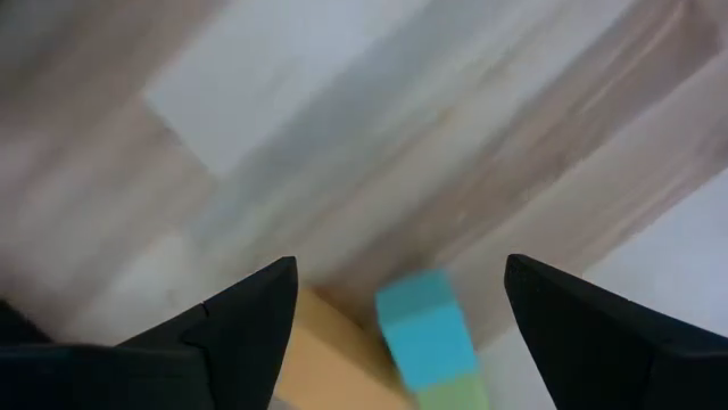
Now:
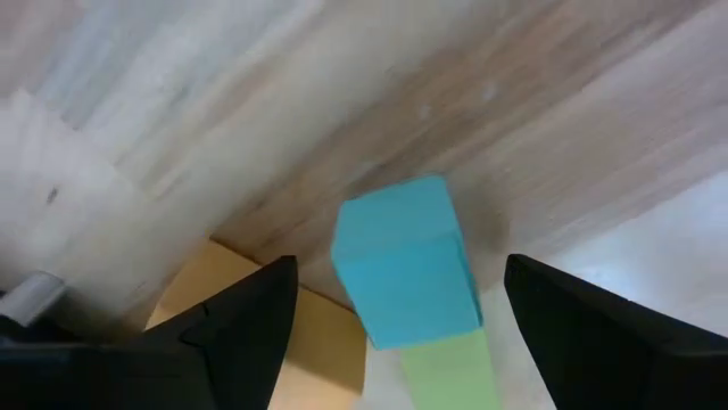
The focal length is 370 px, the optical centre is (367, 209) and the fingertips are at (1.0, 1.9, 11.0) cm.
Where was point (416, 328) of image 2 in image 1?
[439, 367]
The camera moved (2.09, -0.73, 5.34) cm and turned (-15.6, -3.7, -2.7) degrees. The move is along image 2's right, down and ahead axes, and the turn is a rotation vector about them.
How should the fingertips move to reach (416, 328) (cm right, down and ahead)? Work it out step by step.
Same point in image 1: (439, 367)
Lens distortion: small
Corrected for the turn = (439, 367) rotated by (15.6, 3.7, 2.7) degrees = (453, 263)
Shift in y = 263 − 328 = -65 px
Pixels from centre = 263 − 209 = 54 px
Depth = (focal length × move down − pixels from centre × move ahead) ÷ shift = (370 × (-0.73) − 54 × 5.34) ÷ (-65) = (-270.1 − 288.36) ÷ (-65) = -558.46 ÷ (-65) = 8.6 cm
Right of the camera = (x − centre x) × depth ÷ focal length = (416 − 367) × 8.6 ÷ 370 = 1.1 cm
Down from the camera = (y − centre y) × depth ÷ focal length = (328 − 209) × 8.6 ÷ 370 = 2.8 cm
Offset = (right, down, depth) − fingertips = (1.1, 2.8, 8.6) − (1.0, 1.9, 11.0) = (0.1, 0.9, -2.4) cm
Between the fingers? maybe
